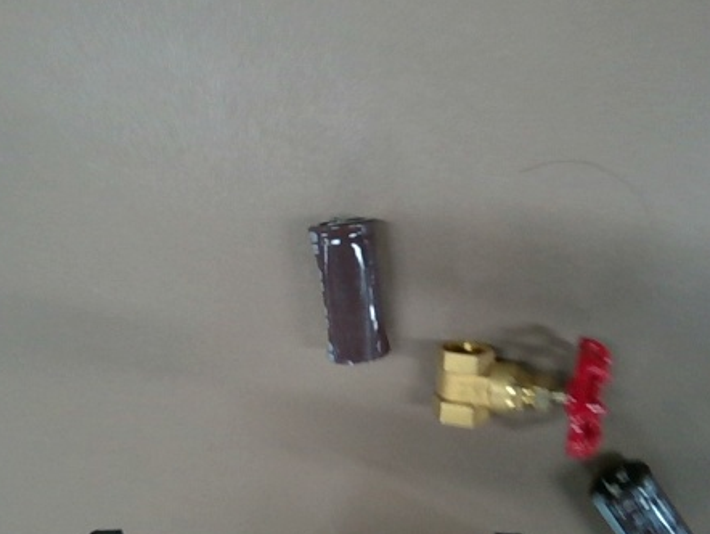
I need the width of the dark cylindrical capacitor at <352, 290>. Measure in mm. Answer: 29
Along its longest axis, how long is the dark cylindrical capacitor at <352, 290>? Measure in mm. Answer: 63
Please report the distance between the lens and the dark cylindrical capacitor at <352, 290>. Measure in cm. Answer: 27.2
